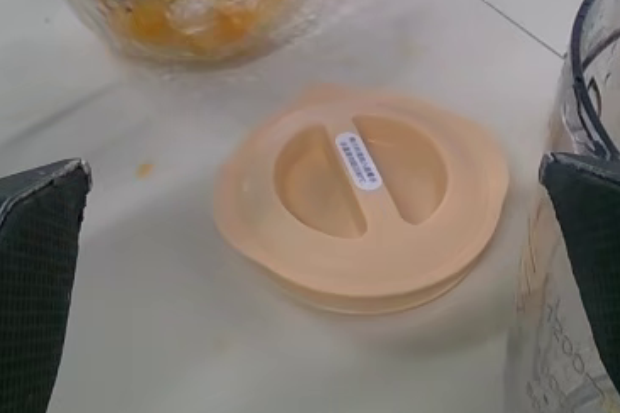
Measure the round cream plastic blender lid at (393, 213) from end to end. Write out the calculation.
Actual size ≈ 12.4 cm
Edge pixels: (238, 151), (481, 248)
Size in the image = √((481 − 238)² + (248 − 151)²) = 262 px
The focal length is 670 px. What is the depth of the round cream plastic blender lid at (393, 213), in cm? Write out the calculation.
Depth = focal length × actual size / size in the image = 670 × 12.4 / 262 = 31.7 cm
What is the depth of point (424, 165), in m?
0.32
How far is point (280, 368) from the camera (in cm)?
27.5
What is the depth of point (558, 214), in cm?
9.5
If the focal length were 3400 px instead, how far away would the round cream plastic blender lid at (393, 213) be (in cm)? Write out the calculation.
Depth = focal length × actual size / size in the image = 3400 × 12.4 / 262 = 160.9 cm
